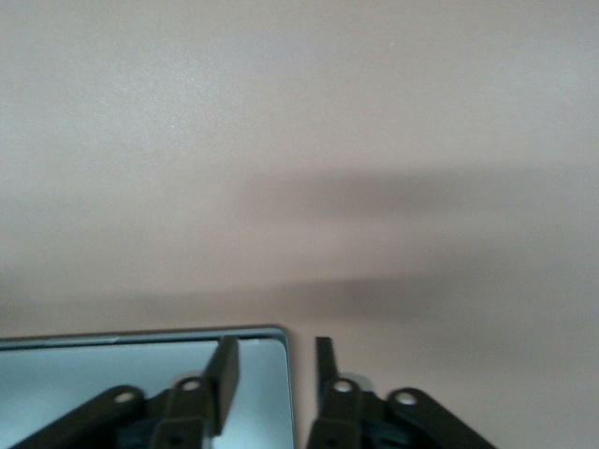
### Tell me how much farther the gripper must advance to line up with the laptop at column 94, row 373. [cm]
10.4 centimetres

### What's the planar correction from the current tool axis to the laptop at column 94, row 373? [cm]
left 14.6 centimetres, down 6.5 centimetres

